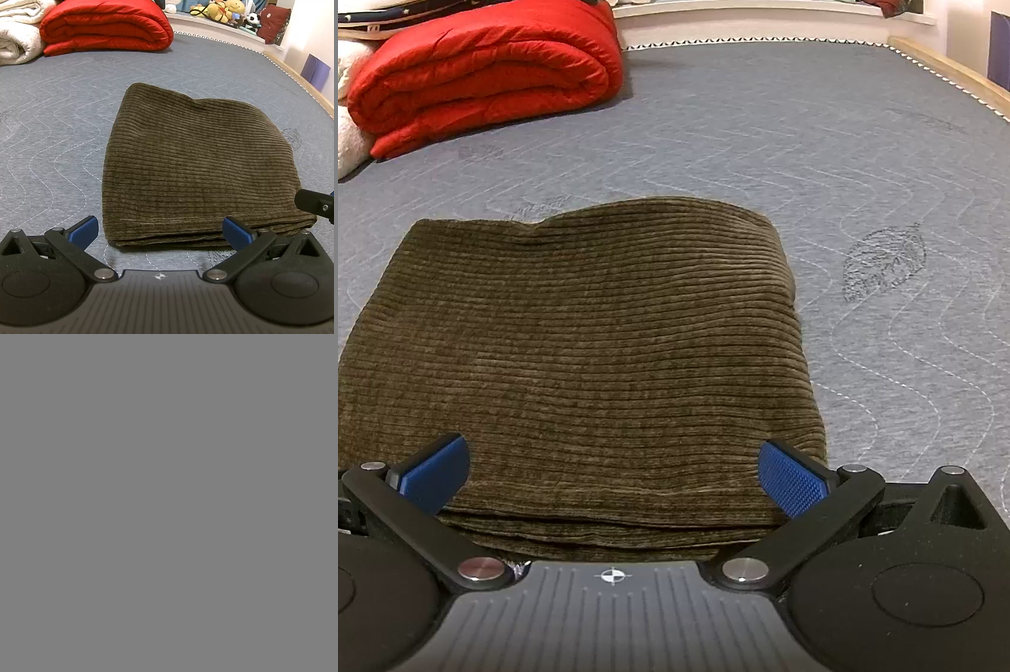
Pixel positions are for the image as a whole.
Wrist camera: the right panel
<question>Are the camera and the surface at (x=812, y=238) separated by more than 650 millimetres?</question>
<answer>No.</answer>
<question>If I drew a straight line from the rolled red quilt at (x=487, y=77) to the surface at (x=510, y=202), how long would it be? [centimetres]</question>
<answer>Best guess: 43 centimetres.</answer>
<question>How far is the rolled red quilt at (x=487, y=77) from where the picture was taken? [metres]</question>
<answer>Its depth is about 0.79 metres.</answer>
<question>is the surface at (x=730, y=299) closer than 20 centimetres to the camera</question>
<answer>No.</answer>
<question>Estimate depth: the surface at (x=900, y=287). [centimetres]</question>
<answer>Around 41 centimetres.</answer>
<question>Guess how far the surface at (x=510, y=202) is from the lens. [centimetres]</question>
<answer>Close to 61 centimetres.</answer>
